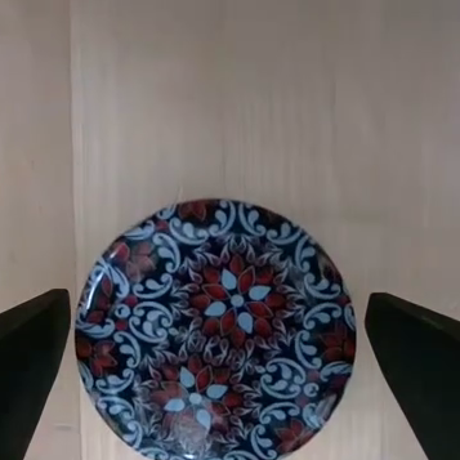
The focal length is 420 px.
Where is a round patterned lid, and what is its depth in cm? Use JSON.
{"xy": [215, 316], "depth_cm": 8.9}
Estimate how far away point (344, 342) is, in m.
0.09
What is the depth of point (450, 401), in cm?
7.8
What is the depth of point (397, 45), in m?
0.12
